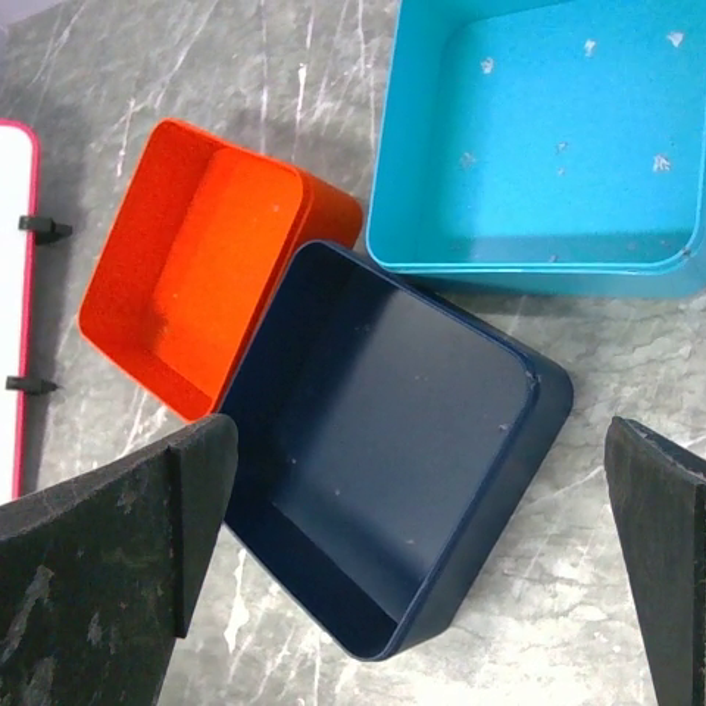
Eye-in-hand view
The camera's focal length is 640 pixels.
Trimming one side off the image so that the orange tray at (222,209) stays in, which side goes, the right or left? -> Right.
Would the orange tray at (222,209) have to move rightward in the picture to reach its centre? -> Yes.
